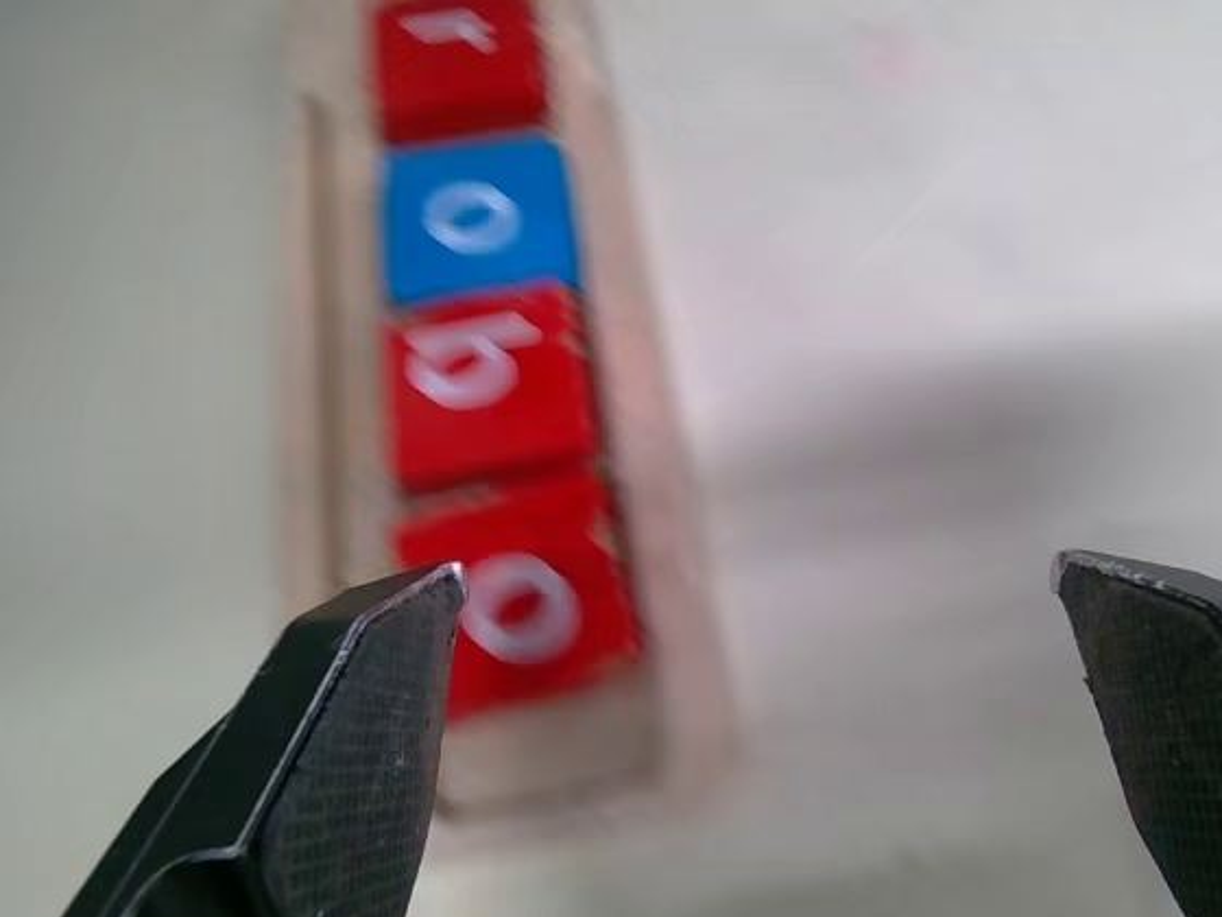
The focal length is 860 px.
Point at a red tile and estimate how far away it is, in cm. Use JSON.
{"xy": [487, 372], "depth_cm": 13.2}
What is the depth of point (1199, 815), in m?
0.075
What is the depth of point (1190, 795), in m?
0.076
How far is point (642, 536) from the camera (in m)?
0.134
